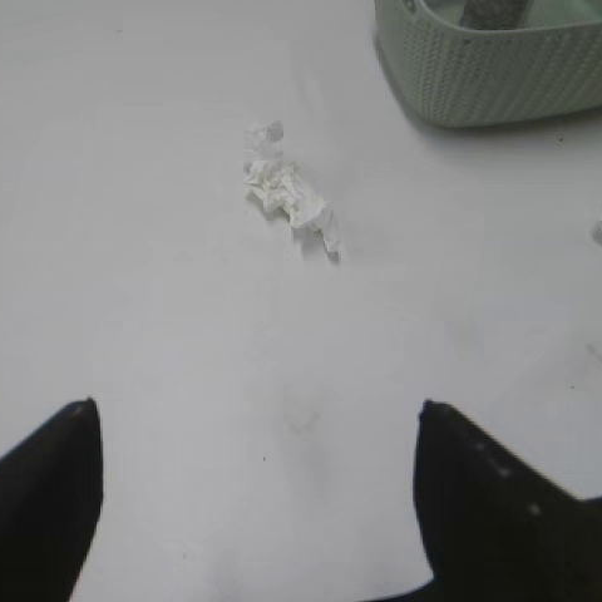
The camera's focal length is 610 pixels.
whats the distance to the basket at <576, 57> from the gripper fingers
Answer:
35 centimetres
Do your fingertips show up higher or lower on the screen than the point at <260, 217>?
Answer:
lower
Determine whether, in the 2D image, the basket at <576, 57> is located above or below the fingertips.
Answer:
above
